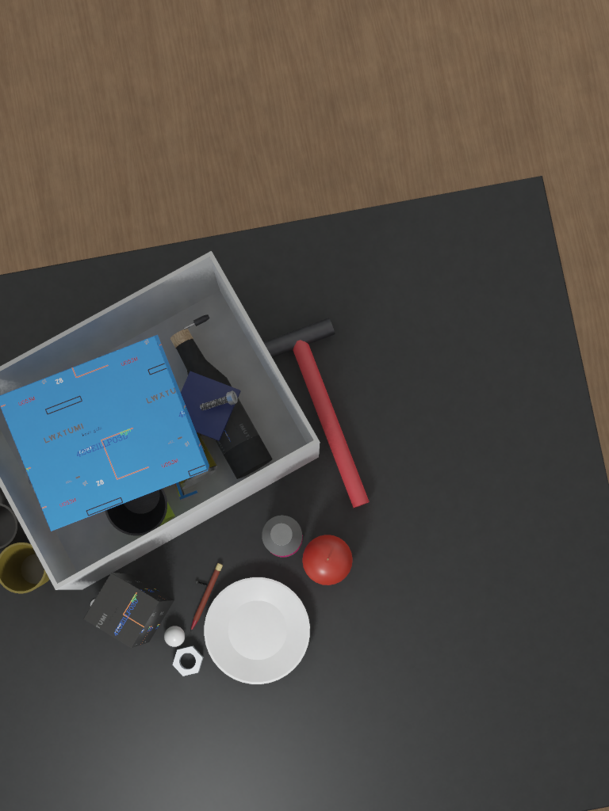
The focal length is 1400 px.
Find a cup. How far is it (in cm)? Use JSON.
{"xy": [21, 569], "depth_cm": 206.7}
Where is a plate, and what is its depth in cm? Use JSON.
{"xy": [257, 630], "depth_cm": 205.4}
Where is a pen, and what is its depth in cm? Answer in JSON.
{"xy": [206, 595], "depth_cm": 205.7}
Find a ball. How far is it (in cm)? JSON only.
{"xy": [174, 636], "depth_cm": 202.8}
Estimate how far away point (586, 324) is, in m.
3.012
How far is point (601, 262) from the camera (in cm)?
302.9
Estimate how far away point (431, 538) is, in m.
2.075
